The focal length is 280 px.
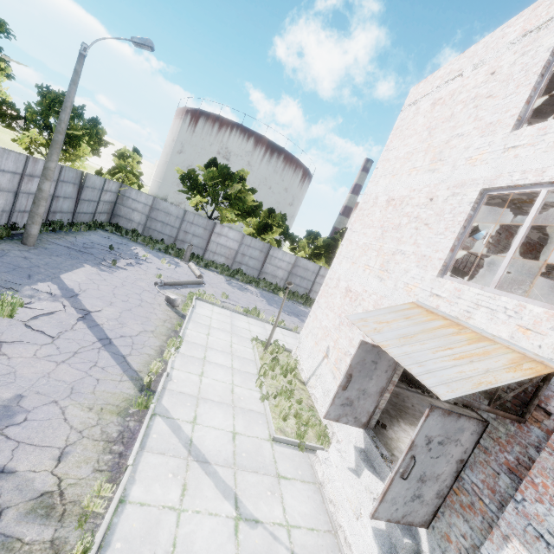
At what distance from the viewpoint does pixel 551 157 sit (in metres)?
5.09

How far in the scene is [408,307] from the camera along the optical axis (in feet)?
21.4

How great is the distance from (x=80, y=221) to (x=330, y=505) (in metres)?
22.7

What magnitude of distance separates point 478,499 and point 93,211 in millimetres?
25730

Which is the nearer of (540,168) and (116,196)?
(540,168)

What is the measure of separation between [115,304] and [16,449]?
6711mm

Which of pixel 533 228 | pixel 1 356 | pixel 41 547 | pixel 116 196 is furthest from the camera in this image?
pixel 116 196

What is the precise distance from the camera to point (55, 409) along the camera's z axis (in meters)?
5.47

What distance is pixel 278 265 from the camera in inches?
1117

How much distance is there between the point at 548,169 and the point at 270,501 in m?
8.18

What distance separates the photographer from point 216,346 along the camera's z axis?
10734 mm

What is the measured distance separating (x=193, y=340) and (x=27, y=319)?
4.82 metres

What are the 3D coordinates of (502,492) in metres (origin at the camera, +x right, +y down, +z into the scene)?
(3.27, 3.12, 4.02)

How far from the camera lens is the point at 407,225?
8.36 meters

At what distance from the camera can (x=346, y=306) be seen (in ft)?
32.6

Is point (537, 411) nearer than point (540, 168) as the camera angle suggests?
Yes

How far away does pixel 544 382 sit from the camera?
396cm

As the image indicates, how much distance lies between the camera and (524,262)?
13898 millimetres

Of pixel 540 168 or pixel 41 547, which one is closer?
pixel 41 547

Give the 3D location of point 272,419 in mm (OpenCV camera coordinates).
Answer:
(-136, 4054, 7887)

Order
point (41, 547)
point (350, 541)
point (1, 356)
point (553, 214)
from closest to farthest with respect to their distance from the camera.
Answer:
point (41, 547) < point (350, 541) < point (1, 356) < point (553, 214)

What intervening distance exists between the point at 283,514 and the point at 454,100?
38.2ft

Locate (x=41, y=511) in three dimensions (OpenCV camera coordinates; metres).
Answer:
(-3.32, 3.29, 3.89)
